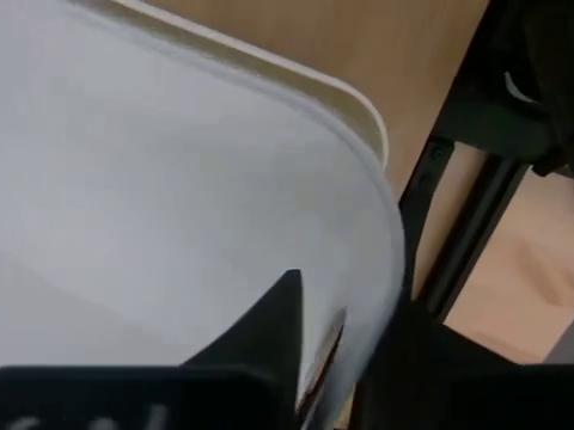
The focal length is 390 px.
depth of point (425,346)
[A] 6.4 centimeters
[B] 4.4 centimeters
[A] 6.4 centimeters
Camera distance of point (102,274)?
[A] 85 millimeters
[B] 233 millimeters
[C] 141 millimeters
[B] 233 millimeters
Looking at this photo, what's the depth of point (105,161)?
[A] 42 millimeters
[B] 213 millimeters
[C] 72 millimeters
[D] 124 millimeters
[B] 213 millimeters
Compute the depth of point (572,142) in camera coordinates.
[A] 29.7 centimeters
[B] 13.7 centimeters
[B] 13.7 centimeters
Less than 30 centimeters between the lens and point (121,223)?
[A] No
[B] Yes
[B] Yes
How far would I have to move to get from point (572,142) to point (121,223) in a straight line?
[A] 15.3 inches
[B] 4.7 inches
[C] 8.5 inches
[C] 8.5 inches
